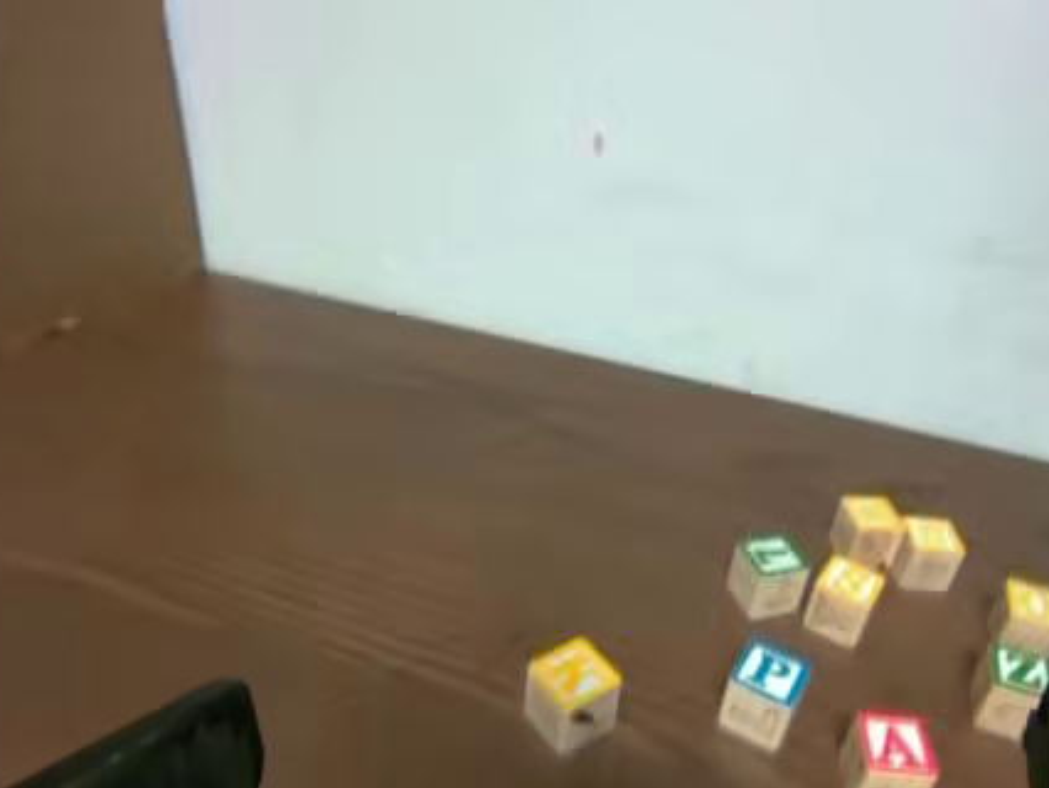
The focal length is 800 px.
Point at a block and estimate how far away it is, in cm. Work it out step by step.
Position in the image: (895, 759)
Edge pixels: (842, 761), (940, 770)
Size in the image = sqrt((940 - 842)**2 + (770 - 761)**2) = 98 px
True size ~ 3.9 cm
Depth = focal length * true size / size in the image = 800 * 3.9 / 98 = 31.8 cm
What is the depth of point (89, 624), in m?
0.37
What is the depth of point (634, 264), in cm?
61.5
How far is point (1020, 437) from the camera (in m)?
0.61
